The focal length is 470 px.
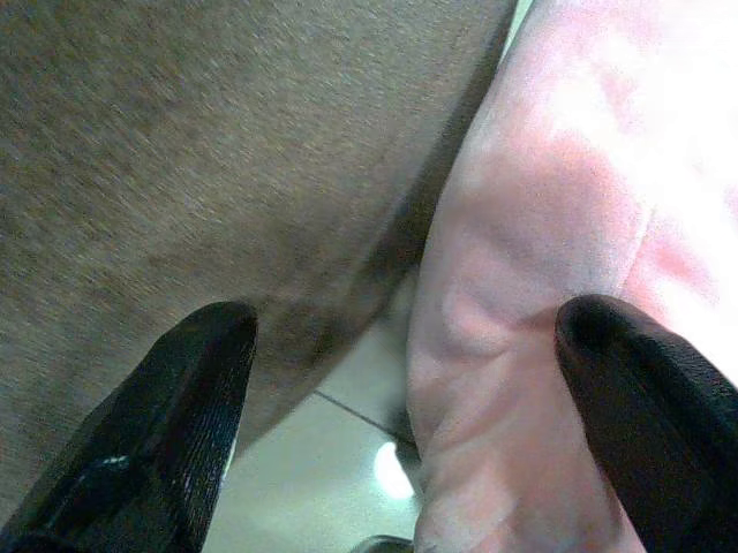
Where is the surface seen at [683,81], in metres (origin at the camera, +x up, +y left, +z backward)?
(0.047, -0.075, -0.113)

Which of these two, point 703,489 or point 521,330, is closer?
point 703,489

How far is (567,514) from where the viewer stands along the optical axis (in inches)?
3.67

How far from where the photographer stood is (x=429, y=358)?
12.1 centimetres

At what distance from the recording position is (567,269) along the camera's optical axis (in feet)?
0.34

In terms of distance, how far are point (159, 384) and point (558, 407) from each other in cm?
8.1

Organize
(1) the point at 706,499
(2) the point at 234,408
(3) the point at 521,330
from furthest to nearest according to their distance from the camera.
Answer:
1. (3) the point at 521,330
2. (2) the point at 234,408
3. (1) the point at 706,499

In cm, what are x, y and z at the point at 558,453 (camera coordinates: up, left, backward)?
(-3.7, -3.9, -9.9)

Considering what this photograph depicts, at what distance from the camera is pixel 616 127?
109 millimetres

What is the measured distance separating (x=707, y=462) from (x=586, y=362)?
3.1cm

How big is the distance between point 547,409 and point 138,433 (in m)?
0.08

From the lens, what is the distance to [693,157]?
10.8 centimetres

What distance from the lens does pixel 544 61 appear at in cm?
11.9

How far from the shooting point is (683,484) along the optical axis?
0.07 metres

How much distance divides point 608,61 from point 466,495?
4.26 inches

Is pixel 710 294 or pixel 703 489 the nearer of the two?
pixel 703 489

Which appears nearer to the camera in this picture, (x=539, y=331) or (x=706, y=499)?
(x=706, y=499)

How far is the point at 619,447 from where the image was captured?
0.265 feet

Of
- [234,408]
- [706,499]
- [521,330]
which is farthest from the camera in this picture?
[521,330]

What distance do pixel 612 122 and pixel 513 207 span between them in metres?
0.03

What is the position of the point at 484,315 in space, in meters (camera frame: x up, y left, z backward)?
(-0.009, -0.027, -0.113)

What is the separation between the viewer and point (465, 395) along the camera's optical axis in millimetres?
113

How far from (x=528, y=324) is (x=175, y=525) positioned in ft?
0.27
